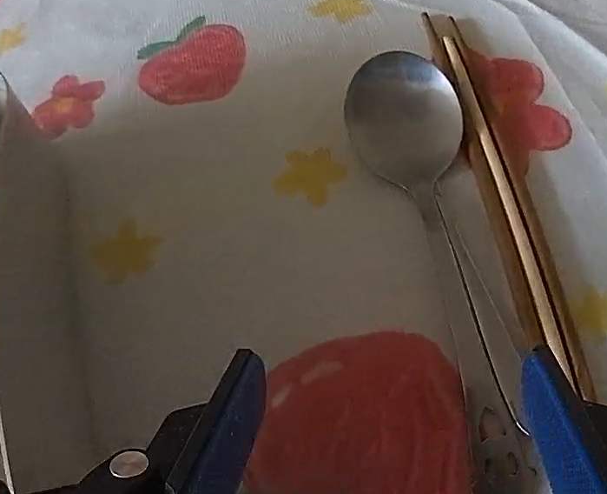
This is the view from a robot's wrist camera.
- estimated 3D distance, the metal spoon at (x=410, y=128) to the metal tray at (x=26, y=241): 14 cm
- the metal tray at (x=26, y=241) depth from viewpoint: 15 cm
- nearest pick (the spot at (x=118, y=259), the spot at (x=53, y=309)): The spot at (x=53, y=309)
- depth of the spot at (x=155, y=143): 20 cm
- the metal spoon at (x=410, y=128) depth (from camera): 19 cm
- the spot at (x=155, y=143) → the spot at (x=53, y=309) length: 8 cm
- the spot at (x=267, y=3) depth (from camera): 23 cm
